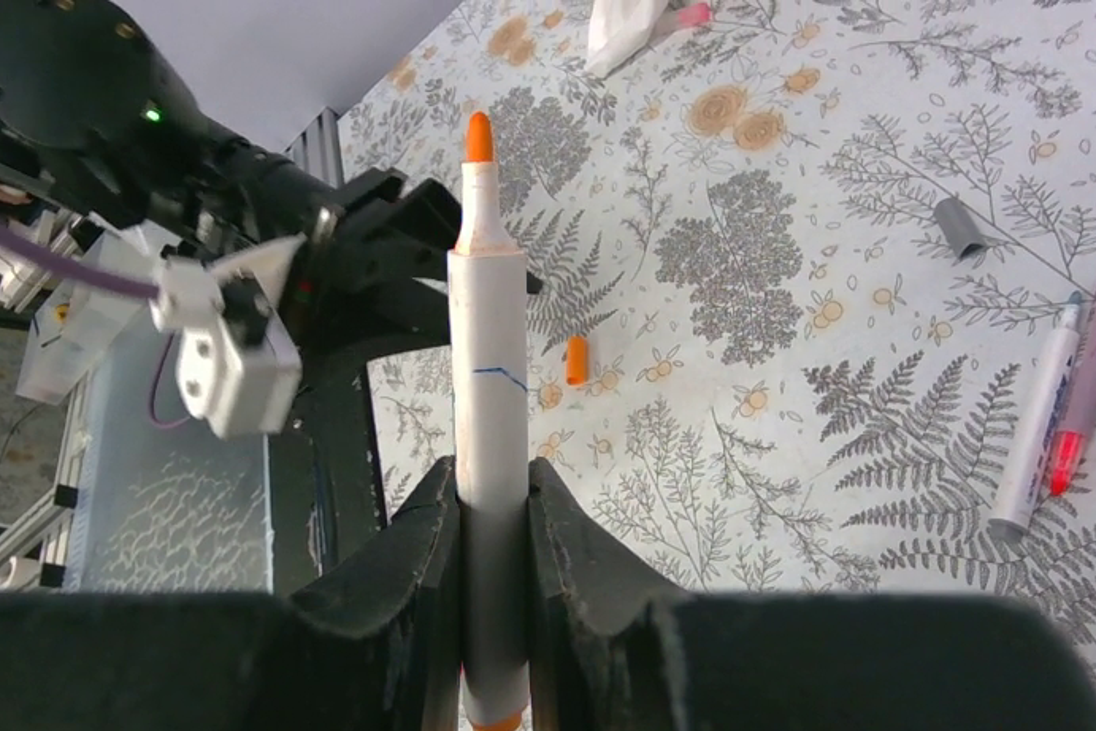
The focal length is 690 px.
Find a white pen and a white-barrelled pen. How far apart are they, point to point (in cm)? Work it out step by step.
White pen: pixel (1034, 435), depth ≈ 27.7 cm
White-barrelled pen: pixel (487, 262), depth ≈ 10.7 cm
Gap across the image ≈ 22.3 cm
Depth gap = 27.7 - 10.7 = 17.0 cm
Distance = sqrt(gap across the image^2 + depth gap^2) = sqrt(22.3^2 + 17.0^2) = 28.0 cm
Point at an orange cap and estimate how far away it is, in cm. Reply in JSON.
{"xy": [576, 357], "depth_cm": 44.6}
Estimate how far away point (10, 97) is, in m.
0.229
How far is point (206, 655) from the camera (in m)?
0.032
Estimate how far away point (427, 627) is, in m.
0.063
